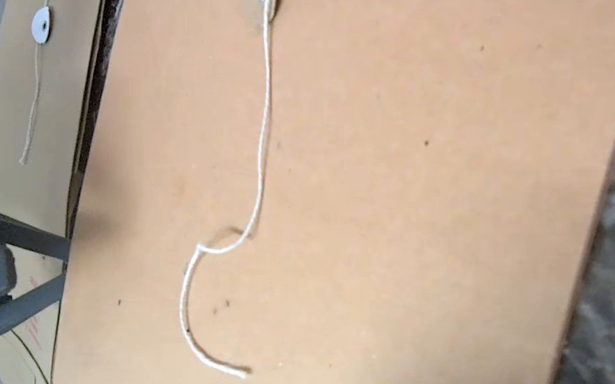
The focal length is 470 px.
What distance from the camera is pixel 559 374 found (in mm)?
80

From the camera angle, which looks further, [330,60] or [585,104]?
[330,60]

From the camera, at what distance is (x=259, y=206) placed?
0.517 feet

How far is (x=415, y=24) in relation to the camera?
121 mm

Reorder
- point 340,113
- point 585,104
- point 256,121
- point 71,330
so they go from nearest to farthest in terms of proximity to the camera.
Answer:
point 585,104 < point 340,113 < point 256,121 < point 71,330

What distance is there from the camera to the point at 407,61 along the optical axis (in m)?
0.121

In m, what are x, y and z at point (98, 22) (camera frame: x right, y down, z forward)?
(-0.114, -0.085, 0.297)

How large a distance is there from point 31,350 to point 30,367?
0.037ft

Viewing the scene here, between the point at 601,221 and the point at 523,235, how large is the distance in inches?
0.58

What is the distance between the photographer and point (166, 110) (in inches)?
8.60

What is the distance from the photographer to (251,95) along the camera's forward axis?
0.171 m

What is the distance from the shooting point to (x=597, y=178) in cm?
8.2

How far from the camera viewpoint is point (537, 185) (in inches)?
3.55

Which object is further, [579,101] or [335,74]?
[335,74]

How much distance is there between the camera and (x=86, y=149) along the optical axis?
0.299 m

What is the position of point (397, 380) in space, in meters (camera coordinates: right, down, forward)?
(0.022, 0.042, 0.106)

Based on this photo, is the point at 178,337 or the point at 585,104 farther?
the point at 178,337

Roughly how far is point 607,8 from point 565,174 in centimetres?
2.9

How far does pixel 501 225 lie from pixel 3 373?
410 mm

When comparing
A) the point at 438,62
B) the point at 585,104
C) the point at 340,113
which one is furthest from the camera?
the point at 340,113

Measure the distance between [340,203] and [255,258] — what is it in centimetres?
4.0

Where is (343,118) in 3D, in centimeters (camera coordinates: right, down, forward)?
(1.1, -1.8, 13.5)
